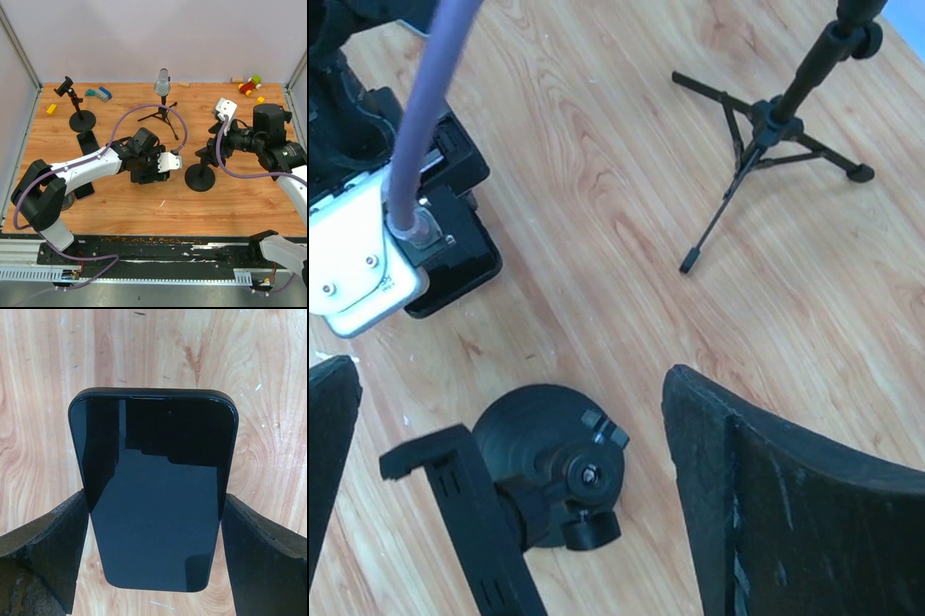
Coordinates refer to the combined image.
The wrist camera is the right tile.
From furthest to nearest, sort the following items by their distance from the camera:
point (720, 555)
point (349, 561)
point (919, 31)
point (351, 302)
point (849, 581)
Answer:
point (919, 31) > point (349, 561) > point (351, 302) > point (720, 555) > point (849, 581)

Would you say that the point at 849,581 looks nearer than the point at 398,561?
Yes

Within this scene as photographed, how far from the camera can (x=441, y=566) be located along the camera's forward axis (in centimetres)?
36.2

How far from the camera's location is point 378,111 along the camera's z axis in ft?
0.823

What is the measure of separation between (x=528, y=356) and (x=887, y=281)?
303 millimetres

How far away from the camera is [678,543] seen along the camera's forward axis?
39.8 centimetres

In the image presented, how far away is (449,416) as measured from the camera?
1.284ft

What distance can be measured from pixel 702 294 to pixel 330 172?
299mm

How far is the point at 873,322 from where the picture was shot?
47.7 centimetres

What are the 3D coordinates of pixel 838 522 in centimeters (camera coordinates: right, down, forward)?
(2.5, 2.5, 6.8)

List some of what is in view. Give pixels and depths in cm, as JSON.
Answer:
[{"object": "phone stand", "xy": [530, 483], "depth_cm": 19.1}]

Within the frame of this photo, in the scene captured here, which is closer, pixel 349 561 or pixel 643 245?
pixel 349 561

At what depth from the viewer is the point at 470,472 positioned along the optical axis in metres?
0.172

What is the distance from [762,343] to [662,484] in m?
0.136

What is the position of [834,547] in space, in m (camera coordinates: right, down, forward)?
(0.025, 0.028, 0.069)

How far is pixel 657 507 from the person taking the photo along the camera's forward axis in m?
0.402

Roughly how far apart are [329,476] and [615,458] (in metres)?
0.116

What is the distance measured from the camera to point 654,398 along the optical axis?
0.425 meters
